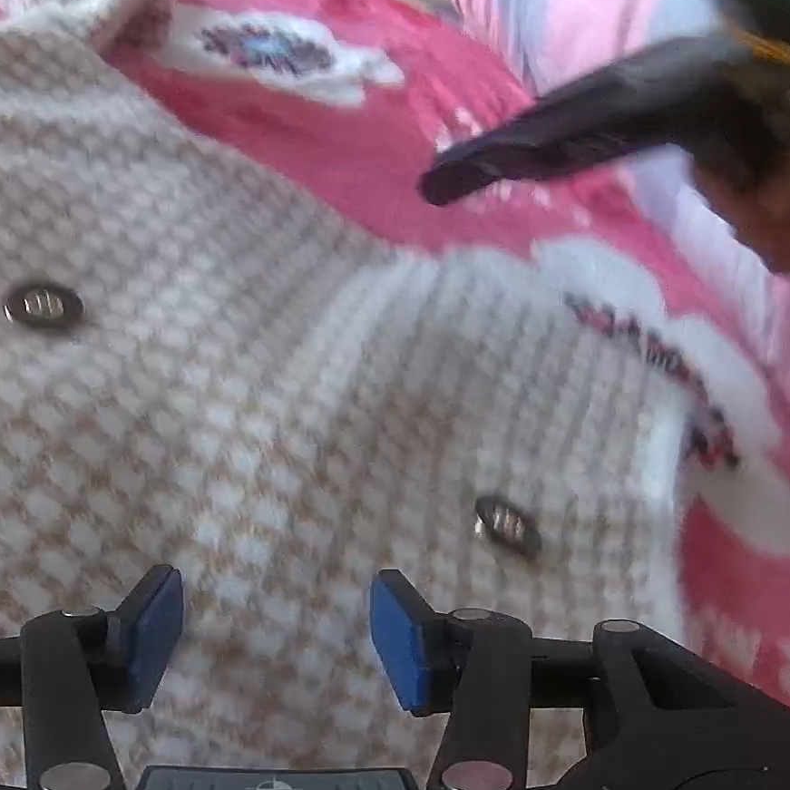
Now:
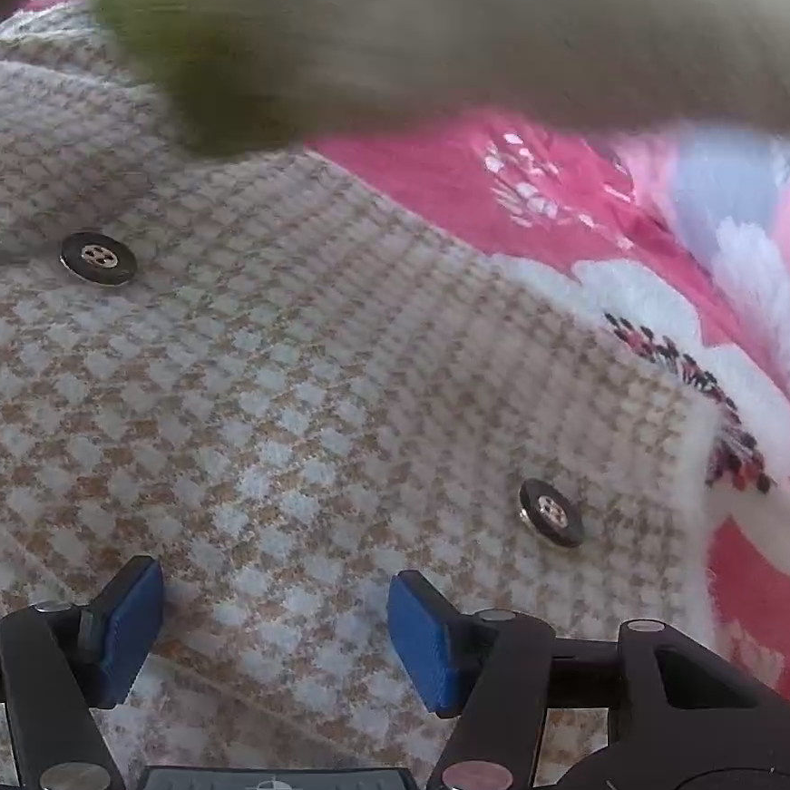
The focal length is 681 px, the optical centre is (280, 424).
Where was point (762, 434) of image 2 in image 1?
[730, 405]
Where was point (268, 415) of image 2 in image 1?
[218, 457]
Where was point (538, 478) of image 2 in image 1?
[493, 488]
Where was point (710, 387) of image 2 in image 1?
[676, 364]
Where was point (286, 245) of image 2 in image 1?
[232, 275]
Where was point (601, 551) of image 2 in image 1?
[561, 555]
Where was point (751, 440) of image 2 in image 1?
[719, 414]
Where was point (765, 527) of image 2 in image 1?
[735, 503]
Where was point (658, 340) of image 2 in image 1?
[620, 318]
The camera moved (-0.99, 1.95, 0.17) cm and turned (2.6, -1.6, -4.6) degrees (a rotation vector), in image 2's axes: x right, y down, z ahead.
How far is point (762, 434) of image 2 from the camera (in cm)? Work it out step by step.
Match in image 1: (730, 405)
Lens distortion: too large to triangulate
Depth ≈ 31.9 cm
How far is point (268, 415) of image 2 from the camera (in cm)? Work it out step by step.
Match in image 1: (218, 457)
Lens distortion: small
Without the rotation = (218, 457) rotated by (-2.6, 1.6, 4.6) degrees = (233, 484)
Shift in y = 484 − 415 = 69 px
Pixels from centre = 484 − 424 = 60 px
Depth = (focal length × move down − pixels from centre × move ahead) / shift = (681 × 1.95 − 60 × 0.17) / 69 = (1327.95 − 10.2) / 69 = 1317.75 / 69 = 19.1 cm
